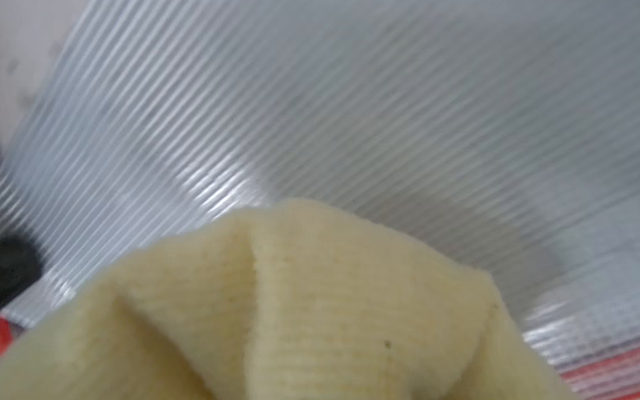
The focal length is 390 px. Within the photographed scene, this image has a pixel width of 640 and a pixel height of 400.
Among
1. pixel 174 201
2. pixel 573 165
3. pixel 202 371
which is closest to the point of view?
pixel 202 371

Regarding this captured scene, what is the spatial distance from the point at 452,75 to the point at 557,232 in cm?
4.8

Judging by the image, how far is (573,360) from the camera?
0.116 meters

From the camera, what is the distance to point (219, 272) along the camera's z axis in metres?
0.071

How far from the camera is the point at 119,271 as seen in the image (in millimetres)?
71

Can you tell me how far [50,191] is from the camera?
154mm

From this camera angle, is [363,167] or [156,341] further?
[363,167]

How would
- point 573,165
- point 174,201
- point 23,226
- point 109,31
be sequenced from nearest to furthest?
point 573,165 → point 109,31 → point 174,201 → point 23,226

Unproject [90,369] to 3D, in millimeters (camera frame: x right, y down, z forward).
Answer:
(-37, 25, 66)

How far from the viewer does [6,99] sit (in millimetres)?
140

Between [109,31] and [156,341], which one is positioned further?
[109,31]

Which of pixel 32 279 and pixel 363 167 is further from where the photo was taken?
pixel 32 279

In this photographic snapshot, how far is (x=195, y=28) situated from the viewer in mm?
106

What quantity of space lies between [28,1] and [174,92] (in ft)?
0.164

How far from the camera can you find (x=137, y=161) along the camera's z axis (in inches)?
5.25

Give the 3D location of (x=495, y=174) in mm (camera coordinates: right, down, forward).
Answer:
(46, -6, 98)

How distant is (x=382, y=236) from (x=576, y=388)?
9.6 cm

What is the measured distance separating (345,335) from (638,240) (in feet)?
0.270

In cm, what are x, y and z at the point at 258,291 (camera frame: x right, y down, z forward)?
(-1.1, 1.5, 7.0)

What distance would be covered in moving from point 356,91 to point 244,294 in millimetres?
56

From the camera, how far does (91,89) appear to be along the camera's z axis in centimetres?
12.7

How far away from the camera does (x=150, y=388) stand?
6.9cm
